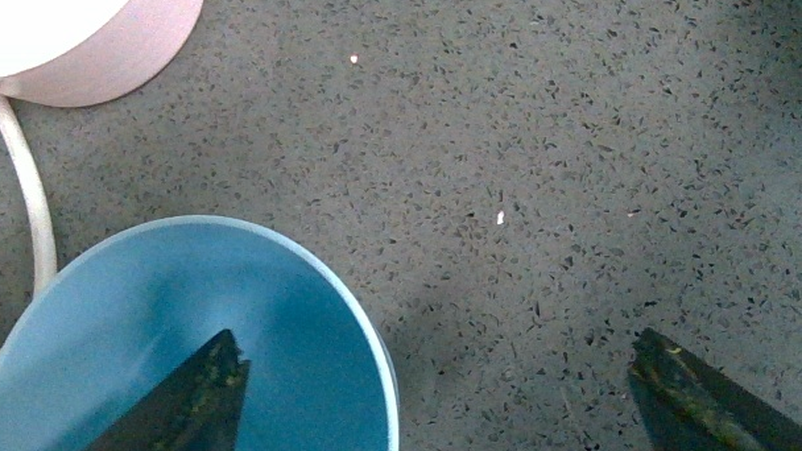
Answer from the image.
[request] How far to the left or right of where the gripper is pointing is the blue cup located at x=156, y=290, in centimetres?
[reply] Left: 6.2 centimetres.
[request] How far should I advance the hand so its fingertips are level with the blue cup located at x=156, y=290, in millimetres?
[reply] 19 millimetres.
